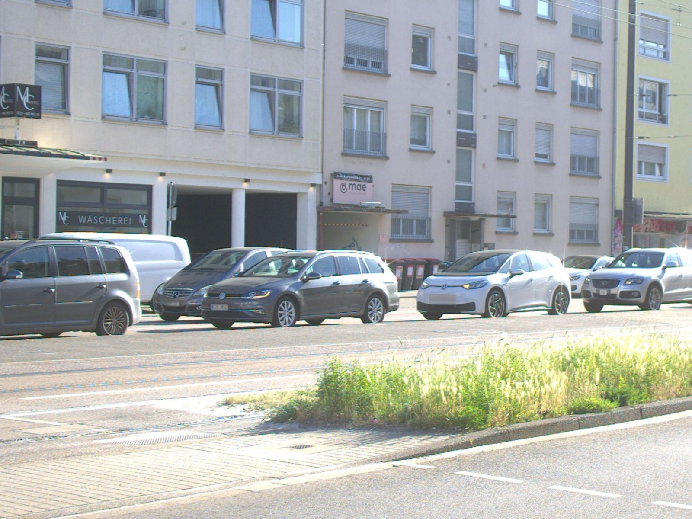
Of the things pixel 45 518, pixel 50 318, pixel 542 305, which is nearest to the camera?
pixel 45 518

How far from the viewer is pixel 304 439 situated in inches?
423

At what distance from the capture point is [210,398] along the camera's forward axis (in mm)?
13972

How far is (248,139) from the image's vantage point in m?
43.5

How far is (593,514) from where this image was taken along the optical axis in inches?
323

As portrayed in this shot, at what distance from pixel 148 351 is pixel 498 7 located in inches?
1461

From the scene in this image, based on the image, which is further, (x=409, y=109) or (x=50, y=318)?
(x=409, y=109)

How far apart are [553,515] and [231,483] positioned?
1939 mm

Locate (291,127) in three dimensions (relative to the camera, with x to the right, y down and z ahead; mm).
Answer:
(-1656, -3972, 44991)

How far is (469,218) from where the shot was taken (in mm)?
53760

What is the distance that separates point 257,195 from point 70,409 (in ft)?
105

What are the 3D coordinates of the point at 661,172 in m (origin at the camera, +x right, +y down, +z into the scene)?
(13.73, -3.78, 64.46)

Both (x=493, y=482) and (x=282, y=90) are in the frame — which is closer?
(x=493, y=482)

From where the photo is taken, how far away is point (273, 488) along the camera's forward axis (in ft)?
28.5

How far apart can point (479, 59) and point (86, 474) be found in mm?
45477

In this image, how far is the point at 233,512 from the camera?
7948 millimetres

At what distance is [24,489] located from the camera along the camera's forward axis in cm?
838

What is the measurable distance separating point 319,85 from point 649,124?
71.4 ft

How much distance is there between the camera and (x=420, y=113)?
5060cm

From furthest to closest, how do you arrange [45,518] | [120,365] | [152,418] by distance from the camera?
1. [120,365]
2. [152,418]
3. [45,518]

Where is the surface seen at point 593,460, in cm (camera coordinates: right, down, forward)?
(168, 136, 1004)

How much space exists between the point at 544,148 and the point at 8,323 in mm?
37198

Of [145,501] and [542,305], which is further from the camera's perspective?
[542,305]
